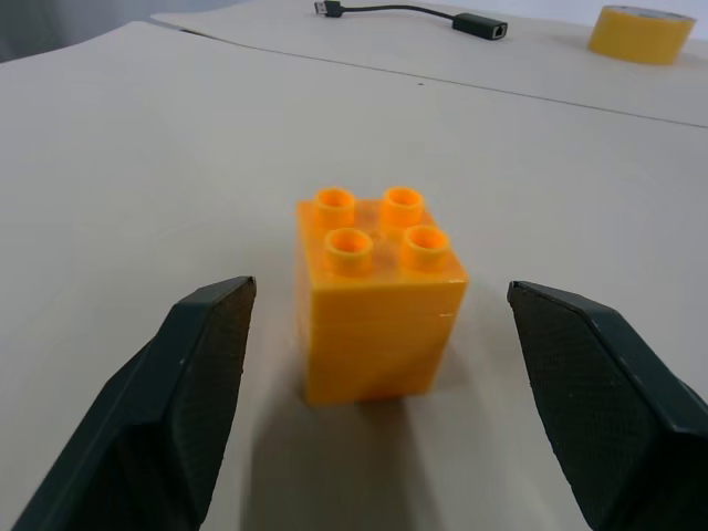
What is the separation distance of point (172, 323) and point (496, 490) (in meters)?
0.072

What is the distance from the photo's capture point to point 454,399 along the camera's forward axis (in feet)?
0.345

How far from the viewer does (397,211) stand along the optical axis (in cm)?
9.8

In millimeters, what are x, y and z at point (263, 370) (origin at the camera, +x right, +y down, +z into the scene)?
(-22, 25, 107)

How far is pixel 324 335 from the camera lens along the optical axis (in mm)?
89

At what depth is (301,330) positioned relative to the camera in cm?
10.7

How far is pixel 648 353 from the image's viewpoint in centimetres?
6.5

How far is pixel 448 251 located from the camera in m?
0.087

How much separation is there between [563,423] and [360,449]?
42 millimetres

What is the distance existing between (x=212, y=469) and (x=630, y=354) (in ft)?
0.220

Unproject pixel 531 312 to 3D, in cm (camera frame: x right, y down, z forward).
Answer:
(3.7, 0.9, 9.0)

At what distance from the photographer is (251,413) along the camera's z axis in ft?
0.323

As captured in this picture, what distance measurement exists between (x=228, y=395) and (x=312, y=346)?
0.80 inches

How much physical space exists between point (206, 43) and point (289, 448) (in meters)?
0.335

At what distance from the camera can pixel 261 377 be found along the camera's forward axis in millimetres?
106

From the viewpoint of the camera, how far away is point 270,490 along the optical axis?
86mm

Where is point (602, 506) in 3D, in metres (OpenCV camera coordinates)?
(0.038, 0.037, 0.066)
